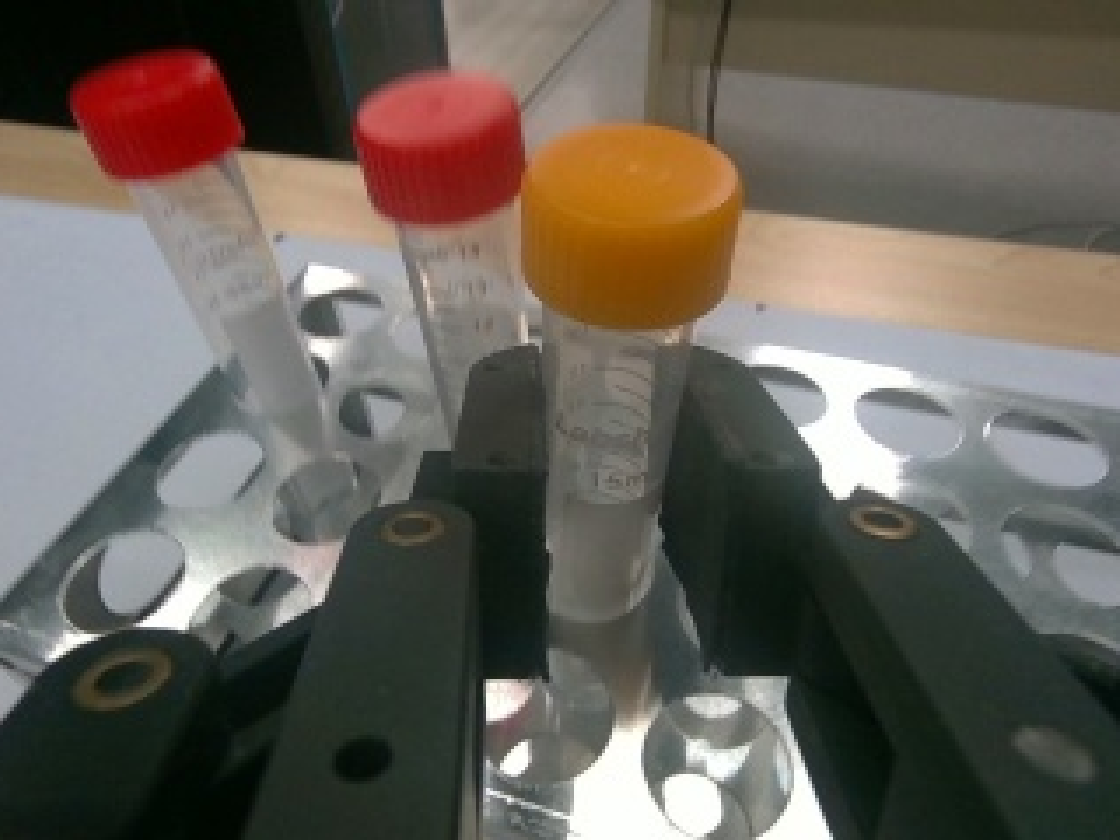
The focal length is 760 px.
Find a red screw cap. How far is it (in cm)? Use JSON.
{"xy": [148, 103], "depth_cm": 10.3}
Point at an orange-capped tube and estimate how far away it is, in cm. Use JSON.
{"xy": [628, 183], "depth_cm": 6.1}
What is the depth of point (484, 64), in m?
2.246
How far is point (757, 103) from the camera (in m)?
2.041
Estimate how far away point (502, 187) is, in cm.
9.4
